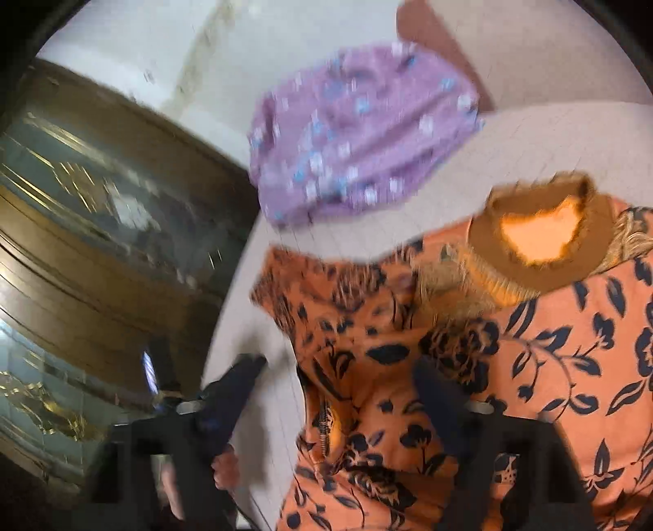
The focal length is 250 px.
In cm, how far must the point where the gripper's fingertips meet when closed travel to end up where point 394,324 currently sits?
10.4

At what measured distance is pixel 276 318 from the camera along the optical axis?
0.37 meters

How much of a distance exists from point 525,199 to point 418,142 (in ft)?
0.61

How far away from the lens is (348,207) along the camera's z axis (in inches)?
14.59

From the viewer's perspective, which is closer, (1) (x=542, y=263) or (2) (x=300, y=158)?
(1) (x=542, y=263)

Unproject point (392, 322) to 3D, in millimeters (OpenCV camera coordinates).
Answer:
(55, 32, 219)

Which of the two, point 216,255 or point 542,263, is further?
point 216,255

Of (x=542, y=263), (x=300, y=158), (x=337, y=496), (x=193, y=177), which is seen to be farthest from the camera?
(x=193, y=177)

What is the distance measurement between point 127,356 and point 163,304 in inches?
9.50

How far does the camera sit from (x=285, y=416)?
28.7 centimetres

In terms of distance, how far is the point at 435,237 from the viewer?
0.24m

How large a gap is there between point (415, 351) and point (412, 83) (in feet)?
1.24

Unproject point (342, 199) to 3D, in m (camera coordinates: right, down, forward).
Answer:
(0.018, -0.134, 0.373)

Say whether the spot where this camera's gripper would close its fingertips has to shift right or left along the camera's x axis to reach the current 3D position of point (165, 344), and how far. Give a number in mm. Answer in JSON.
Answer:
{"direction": "left", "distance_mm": 184}

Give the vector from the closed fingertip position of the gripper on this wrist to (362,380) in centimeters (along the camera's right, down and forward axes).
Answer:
(2.6, 4.4, 7.4)

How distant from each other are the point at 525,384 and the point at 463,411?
98mm

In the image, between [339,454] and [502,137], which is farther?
[502,137]

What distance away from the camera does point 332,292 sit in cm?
28.5

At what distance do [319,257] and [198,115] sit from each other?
0.98m

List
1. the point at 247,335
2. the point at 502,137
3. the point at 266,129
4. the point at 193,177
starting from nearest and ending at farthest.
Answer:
the point at 502,137
the point at 247,335
the point at 266,129
the point at 193,177

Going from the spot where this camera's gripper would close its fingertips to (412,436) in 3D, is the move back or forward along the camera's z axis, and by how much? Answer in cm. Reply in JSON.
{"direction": "forward", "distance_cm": 3.3}

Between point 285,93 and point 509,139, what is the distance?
51.0 centimetres

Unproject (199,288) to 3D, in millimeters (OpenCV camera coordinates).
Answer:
(-504, 7, 880)

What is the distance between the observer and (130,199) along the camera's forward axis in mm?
671

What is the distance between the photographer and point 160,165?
0.74m

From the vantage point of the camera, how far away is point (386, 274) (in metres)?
0.26

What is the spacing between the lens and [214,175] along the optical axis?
0.91 m
